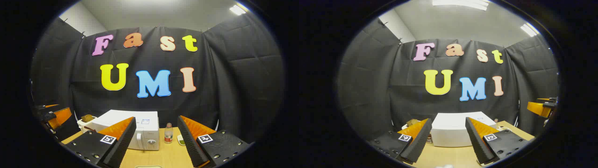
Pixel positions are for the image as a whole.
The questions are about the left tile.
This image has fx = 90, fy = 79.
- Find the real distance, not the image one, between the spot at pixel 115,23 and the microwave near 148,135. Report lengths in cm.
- 246.3 cm
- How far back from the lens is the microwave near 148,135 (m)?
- Looks like 0.362 m.
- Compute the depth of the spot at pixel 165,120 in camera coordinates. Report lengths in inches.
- It's about 31.2 in away.
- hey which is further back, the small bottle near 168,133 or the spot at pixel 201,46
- The spot at pixel 201,46 is farther.
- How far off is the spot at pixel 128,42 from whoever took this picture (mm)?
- 858 mm, roughly.
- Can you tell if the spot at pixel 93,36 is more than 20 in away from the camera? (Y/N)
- Y
